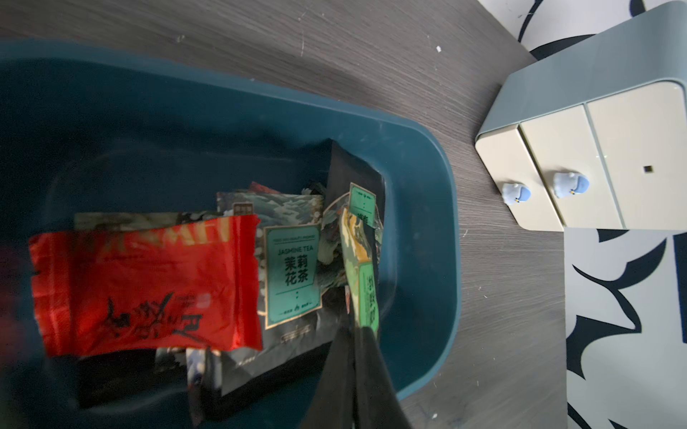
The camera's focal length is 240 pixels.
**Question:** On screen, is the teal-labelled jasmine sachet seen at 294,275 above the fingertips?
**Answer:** yep

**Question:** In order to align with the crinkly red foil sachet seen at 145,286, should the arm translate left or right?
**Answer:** left

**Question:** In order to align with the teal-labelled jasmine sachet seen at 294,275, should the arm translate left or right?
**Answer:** left

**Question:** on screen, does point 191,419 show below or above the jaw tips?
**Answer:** below

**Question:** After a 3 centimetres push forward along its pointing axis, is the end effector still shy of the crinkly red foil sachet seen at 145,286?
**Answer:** nope

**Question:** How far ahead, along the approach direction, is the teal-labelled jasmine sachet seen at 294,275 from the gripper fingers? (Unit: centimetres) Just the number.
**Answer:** 4.3

